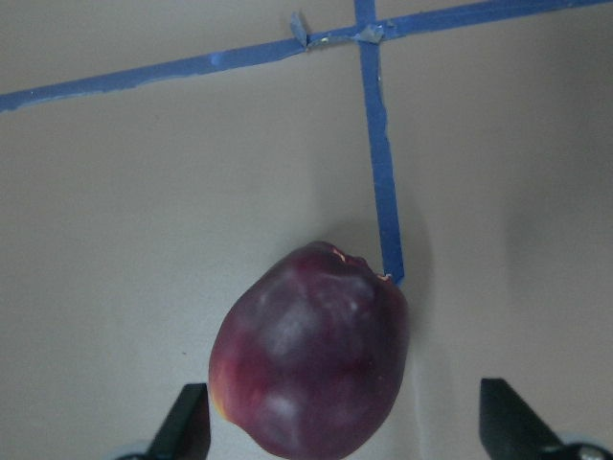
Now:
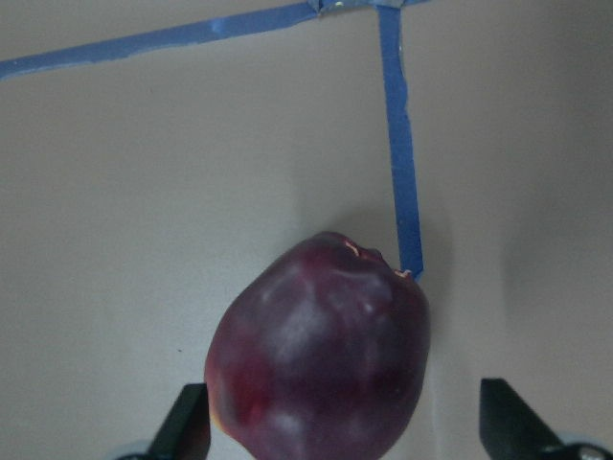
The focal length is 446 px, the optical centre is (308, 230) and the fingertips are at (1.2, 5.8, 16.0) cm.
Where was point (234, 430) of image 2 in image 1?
[236, 416]
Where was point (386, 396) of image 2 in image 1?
[370, 383]
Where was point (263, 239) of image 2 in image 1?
[260, 249]
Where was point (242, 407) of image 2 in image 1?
[243, 395]
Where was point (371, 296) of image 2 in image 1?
[356, 296]
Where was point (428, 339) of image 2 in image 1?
[408, 334]
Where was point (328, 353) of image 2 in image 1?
[318, 345]
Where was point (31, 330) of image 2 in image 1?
[45, 336]
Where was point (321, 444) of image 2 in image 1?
[313, 424]
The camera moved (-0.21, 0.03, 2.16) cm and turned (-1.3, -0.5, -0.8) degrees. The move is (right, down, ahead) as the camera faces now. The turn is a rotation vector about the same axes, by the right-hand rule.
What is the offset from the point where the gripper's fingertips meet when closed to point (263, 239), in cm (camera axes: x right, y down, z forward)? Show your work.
Match in image 1: (260, 249)
Lens distortion: small
Without the rotation = (260, 249) rotated by (1.3, 0.5, 0.8) degrees = (264, 238)
Disparity in x = 264 − 263 = 1 px, too small to triangulate
Depth by eye ≈ 20.4 cm
Right of the camera = (x − centre x) × depth / focal length = (263 − 308) × 20.4 / 446 = -2.1 cm
Down from the camera = (y − centre y) × depth / focal length = (239 − 230) × 20.4 / 446 = 0.4 cm
Offset = (right, down, depth) − fingertips = (-2.1, 0.4, 20.4) − (1.2, 5.8, 16.0) = (-3.3, -5.4, 4.4) cm
Between the fingers? no
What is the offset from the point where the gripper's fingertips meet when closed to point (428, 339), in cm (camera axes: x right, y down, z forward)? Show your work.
Match in image 1: (408, 334)
Lens distortion: small
Without the rotation = (408, 334) rotated by (1.3, 0.5, 0.8) degrees = (410, 325)
Disparity in x = 410 − 428 = -18 px
Pixels from centre = 410 − 308 = 102 px
Depth = (focal length × move right − pixels from centre × move ahead) / disparity = (446 × (-0.21) − 102 × 2.16) / (-18) = (-93.66 − 220.32) / (-18) = -313.98 / (-18) = 17.4 cm
Right of the camera = (x − centre x) × depth / focal length = (428 − 308) × 17.4 / 446 = 4.7 cm
Down from the camera = (y − centre y) × depth / focal length = (339 − 230) × 17.4 / 446 = 4.3 cm
Offset = (right, down, depth) − fingertips = (4.7, 4.3, 17.4) − (1.2, 5.8, 16.0) = (3.5, -1.5, 1.4) cm
Between the fingers? no
